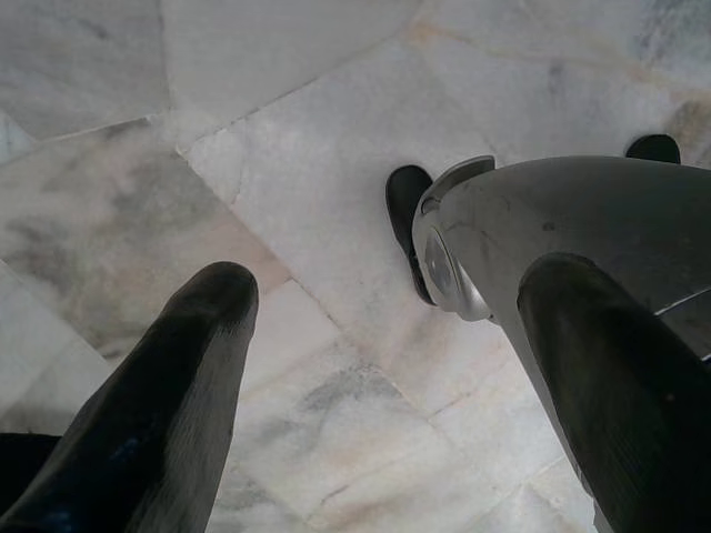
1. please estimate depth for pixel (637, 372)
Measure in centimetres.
6.5 centimetres
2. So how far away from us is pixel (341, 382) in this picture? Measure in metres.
0.641 metres
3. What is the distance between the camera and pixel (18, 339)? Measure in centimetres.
63.5 centimetres
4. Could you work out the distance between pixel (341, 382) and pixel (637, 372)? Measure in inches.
23.5 inches
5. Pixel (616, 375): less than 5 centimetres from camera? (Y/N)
N
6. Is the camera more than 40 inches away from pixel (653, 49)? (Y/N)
N
